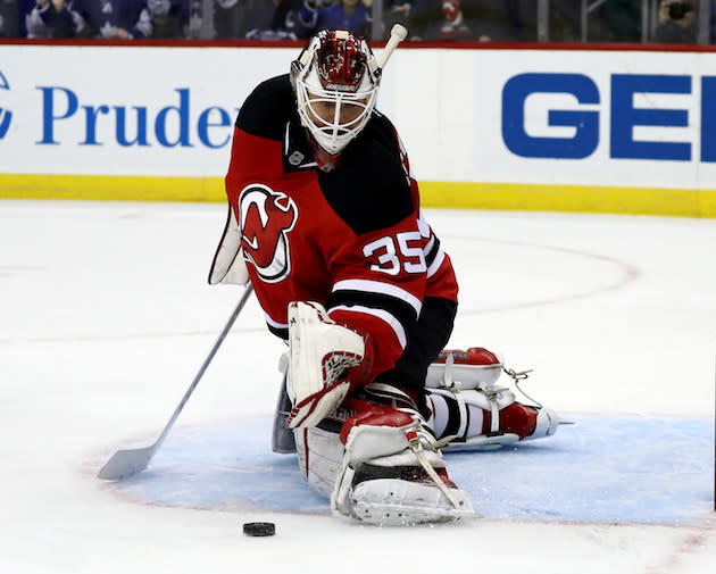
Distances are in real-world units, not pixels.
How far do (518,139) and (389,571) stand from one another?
11.3 m

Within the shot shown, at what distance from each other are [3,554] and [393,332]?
32.1 inches

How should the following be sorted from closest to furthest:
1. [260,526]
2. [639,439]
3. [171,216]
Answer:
1. [260,526]
2. [639,439]
3. [171,216]

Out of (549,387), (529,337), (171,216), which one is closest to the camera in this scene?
(549,387)

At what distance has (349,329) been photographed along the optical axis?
14.0 feet

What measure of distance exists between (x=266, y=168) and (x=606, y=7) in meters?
10.2

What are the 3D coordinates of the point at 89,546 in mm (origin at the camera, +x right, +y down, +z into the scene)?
(-374, 361, 3965)

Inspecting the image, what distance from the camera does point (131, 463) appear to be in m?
4.76

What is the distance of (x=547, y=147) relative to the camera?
1479cm

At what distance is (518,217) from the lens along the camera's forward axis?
14422mm

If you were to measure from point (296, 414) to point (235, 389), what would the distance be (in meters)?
2.11

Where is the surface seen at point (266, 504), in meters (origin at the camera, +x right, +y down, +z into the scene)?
(-0.14, 0.34, 4.44)

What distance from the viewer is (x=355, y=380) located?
14.3 ft

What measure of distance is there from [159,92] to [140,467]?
11.0 m

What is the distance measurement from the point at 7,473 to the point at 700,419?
1.57 metres

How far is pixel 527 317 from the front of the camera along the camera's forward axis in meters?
8.42

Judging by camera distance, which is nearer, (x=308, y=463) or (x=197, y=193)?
(x=308, y=463)

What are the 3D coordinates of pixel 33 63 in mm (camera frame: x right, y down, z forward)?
(-1805, -1246, 15844)

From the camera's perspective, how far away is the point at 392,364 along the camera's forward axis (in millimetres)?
4492

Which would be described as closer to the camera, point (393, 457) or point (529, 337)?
point (393, 457)

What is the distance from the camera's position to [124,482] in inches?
185

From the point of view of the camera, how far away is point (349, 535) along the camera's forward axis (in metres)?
4.07

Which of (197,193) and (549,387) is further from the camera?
(197,193)
